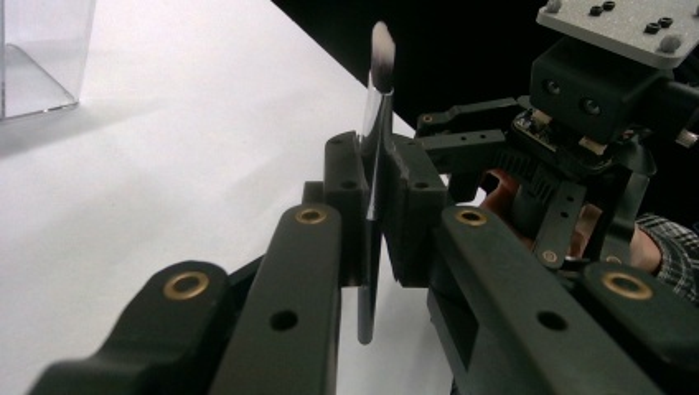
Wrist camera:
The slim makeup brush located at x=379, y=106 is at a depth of 9.4 centimeters.
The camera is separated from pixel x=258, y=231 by 24.3 centimeters.
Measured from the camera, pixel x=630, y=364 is 4.6 centimeters away.
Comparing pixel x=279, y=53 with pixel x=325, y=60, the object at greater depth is pixel x=325, y=60.
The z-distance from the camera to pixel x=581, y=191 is 15.2 centimeters.
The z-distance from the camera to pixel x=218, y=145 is 27.3 centimeters.
